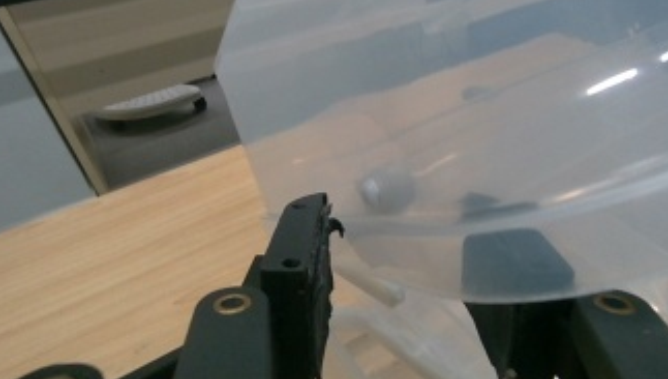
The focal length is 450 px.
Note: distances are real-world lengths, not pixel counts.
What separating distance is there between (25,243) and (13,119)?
978mm

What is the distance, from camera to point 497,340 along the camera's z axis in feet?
0.276

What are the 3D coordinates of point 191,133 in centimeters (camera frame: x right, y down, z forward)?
(-55.0, -21.5, 176.5)

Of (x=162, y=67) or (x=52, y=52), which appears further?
(x=162, y=67)

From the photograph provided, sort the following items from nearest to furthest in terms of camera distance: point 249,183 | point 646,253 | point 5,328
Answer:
point 646,253 < point 5,328 < point 249,183

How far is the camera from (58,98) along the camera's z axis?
1232 millimetres

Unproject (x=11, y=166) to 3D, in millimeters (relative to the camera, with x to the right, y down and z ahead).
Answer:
(-861, -60, 1226)

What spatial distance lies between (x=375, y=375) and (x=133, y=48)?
49.43 inches

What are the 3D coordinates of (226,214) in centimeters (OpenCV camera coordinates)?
(-9.6, 2.2, 40.5)

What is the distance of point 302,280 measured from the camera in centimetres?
7.6

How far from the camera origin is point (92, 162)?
54.37 inches

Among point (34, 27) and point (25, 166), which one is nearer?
point (34, 27)

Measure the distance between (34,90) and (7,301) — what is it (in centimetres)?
102.9

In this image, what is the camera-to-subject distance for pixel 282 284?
77 millimetres

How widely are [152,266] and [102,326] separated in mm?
59

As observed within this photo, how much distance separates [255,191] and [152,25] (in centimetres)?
103.4

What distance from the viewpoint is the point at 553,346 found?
0.247ft

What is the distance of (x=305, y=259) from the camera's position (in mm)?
80

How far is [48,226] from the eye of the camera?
418mm

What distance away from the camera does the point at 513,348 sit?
0.253 ft

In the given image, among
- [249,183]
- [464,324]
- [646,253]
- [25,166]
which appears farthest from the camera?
[25,166]

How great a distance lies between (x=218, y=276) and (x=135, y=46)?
1.123 m

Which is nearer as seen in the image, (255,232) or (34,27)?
(255,232)
